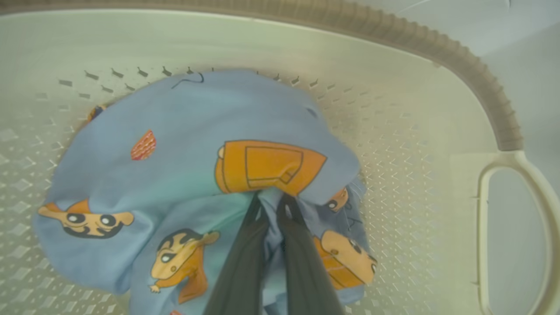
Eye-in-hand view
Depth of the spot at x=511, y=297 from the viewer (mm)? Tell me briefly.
It's 267 mm away.
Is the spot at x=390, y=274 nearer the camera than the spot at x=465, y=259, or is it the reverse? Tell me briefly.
Looks like the spot at x=465, y=259.
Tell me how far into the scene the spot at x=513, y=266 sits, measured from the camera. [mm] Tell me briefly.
269 mm.
